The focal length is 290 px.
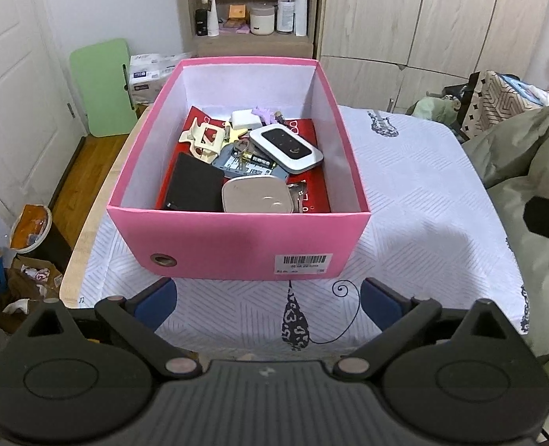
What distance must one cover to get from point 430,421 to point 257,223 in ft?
0.61

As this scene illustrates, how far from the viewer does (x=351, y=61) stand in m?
1.00

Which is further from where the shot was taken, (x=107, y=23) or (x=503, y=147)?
(x=107, y=23)

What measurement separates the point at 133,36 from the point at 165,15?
0.20m

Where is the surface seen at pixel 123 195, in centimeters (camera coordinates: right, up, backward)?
(-13.0, 2.3, -23.3)

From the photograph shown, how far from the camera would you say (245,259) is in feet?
0.85

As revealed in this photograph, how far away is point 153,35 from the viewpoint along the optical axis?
1141mm

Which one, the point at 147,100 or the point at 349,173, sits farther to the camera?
the point at 147,100

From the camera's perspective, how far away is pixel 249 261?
0.26 m

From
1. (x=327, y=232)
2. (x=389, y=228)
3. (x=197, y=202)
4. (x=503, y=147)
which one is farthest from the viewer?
(x=503, y=147)

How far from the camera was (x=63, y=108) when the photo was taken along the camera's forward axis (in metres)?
1.24

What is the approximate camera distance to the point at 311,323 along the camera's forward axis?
0.27 m

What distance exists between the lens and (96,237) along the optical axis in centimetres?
31.3

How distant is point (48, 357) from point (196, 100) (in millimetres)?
439

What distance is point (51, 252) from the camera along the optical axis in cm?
90.8

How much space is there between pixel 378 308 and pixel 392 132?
0.43 meters

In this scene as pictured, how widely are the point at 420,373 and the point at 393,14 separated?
118.5 centimetres

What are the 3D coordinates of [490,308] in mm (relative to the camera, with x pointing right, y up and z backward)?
(72, -29, -77)

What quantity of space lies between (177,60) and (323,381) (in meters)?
1.38

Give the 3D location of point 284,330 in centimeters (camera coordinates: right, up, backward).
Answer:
(1.0, -10.3, -26.9)

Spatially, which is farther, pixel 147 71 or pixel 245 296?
pixel 147 71

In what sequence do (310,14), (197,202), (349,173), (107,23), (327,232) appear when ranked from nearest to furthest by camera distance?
(327,232), (349,173), (197,202), (310,14), (107,23)

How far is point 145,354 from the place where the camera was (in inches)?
2.48
